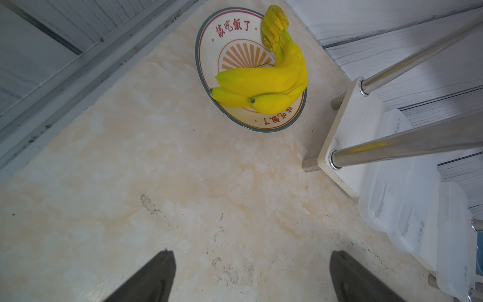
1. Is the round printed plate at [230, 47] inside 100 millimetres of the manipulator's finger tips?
No.
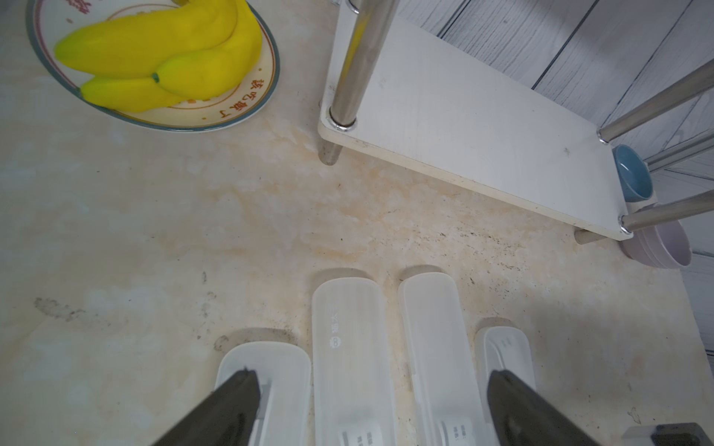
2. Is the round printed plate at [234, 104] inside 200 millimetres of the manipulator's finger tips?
No.
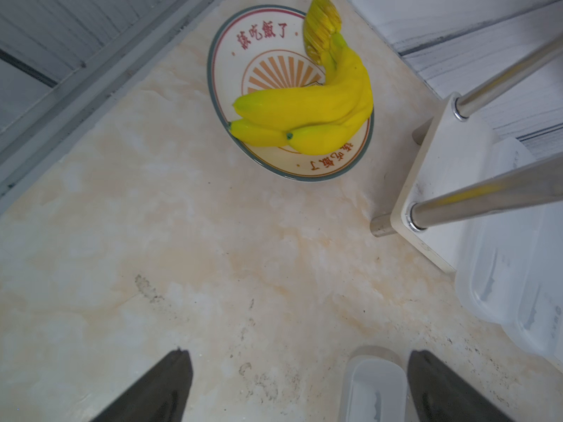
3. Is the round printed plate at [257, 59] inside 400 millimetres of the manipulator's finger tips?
Yes.
